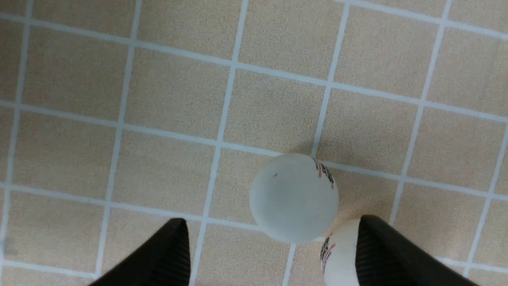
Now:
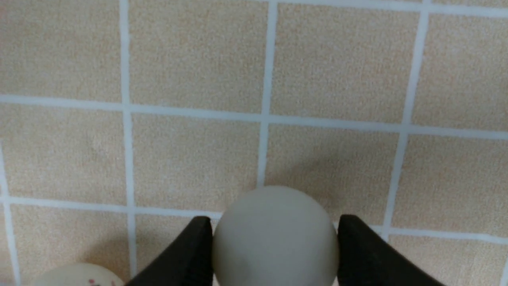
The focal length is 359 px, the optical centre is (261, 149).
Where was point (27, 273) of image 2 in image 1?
out of view
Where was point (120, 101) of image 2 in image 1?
[200, 215]
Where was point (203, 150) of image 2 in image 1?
[251, 252]
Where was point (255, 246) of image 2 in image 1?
out of view
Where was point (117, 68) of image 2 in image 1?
[203, 194]
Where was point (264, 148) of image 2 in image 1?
[292, 254]
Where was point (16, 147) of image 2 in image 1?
[117, 239]
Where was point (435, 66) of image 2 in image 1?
[406, 213]
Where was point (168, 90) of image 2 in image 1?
[235, 211]
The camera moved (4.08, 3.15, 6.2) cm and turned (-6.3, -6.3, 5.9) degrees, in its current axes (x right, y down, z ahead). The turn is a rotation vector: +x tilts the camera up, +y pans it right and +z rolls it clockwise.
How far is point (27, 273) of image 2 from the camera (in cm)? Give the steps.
Match in image 1: out of view, so can't triangulate
Depth ≈ 14.5 cm
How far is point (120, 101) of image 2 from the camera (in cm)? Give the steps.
Match in image 1: (200, 215)
Lens distortion: small
Without the rotation = (200, 215) rotated by (6.3, 6.3, -5.9) degrees = (245, 178)
Shift in x = 245 - 120 = 125 px
Pixels from centre = 245 - 261 = -16 px
Depth = (focal length × move right - pixels from centre × move ahead) / shift = (359 × 4.08 - (-16) × 6.2) / 125 = (1464.72 - (-99.2)) / 125 = 1563.92 / 125 = 12.5 cm
